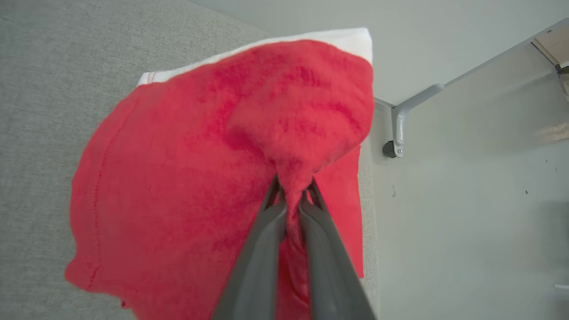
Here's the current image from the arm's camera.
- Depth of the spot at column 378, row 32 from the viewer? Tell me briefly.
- The distance between the lens and the spot at column 378, row 32 is 541 mm.
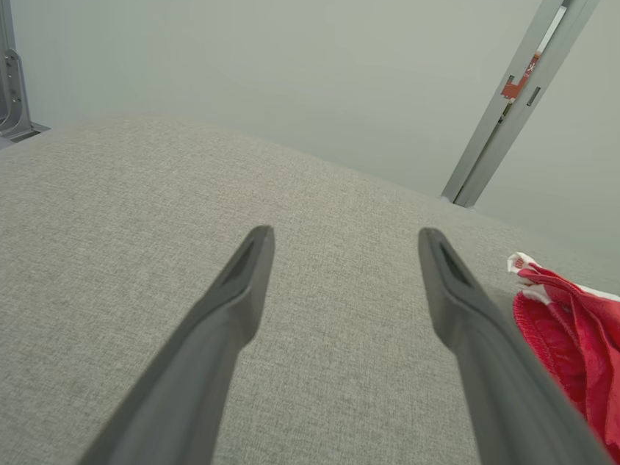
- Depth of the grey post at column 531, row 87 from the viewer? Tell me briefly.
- The distance between the lens and the grey post at column 531, row 87 is 588 mm.
